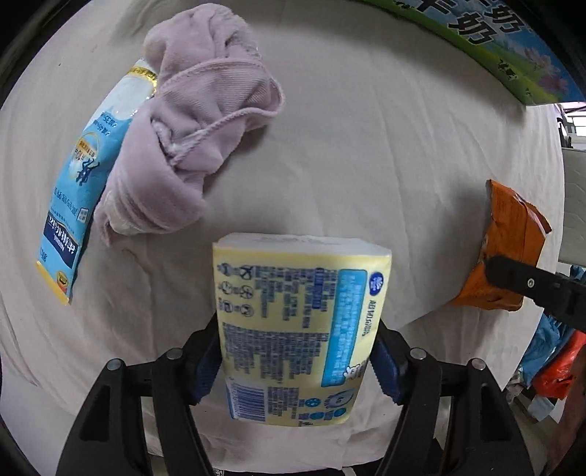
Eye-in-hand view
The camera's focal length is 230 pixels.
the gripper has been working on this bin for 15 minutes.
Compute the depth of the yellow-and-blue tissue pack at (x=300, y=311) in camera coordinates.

around 7.5 centimetres

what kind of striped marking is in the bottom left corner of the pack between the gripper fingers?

a blue barcode

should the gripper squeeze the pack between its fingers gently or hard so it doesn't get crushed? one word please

gently

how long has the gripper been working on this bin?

15 minutes

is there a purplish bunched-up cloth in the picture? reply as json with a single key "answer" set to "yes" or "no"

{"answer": "yes"}

